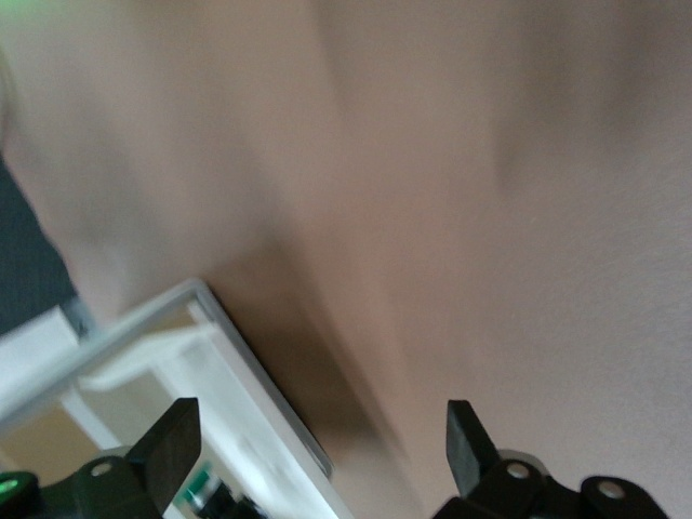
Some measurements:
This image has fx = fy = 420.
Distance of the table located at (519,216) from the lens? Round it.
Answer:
21 cm
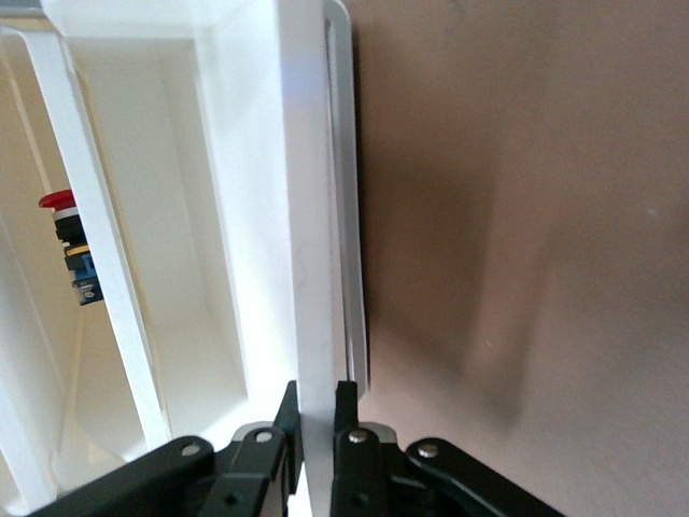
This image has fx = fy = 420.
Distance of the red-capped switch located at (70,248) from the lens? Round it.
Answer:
28 cm
